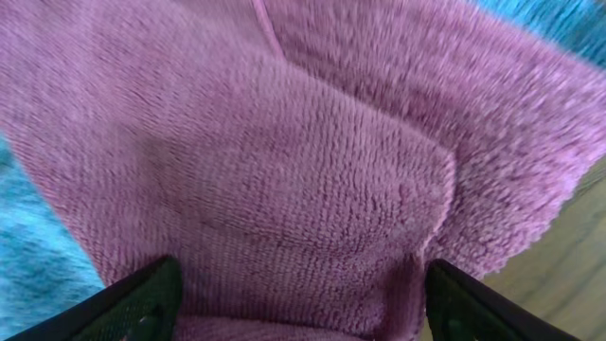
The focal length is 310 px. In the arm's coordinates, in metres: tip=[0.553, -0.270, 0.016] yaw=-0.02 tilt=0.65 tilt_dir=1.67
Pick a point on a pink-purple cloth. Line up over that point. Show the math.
Pink-purple cloth: at (312, 143)
Going straight down, the gripper lands at: (299, 281)
Error right in the picture ≈ 0.004 m
Error up in the picture ≈ 0.041 m
Picture right, in the arm's axes = (cos(yaw), sin(yaw)) = (cos(-0.02), sin(-0.02)) = (1.000, -0.020)
Picture up, in the arm's axes = (-sin(yaw), cos(yaw)) = (0.020, 1.000)
Move = error right × picture right + error up × picture up = 0.004 × (1.000, -0.020) + 0.041 × (0.020, 1.000) = (0.005, 0.041) m
Target = tip + move = (0.553, -0.270) + (0.005, 0.041) = (0.558, -0.229) m
Length of the move = √(0.005² + 0.041²) = 0.041 m
Lined up to begin with (within 0.02 m)? 0.041 ≥ 0.02, so no
